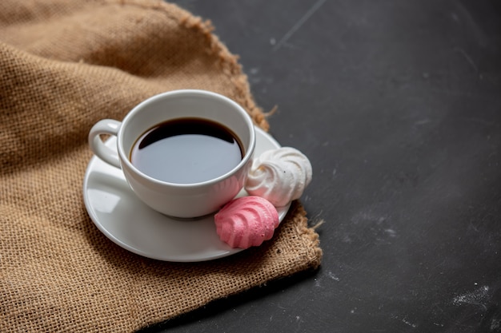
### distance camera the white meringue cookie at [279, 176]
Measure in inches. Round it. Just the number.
25

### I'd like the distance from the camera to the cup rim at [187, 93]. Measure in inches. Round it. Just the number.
26

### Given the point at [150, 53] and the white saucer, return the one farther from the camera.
point at [150, 53]

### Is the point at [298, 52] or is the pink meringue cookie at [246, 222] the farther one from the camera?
point at [298, 52]

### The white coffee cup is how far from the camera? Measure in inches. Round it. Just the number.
26

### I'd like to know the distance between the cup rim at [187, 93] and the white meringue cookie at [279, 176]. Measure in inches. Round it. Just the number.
4

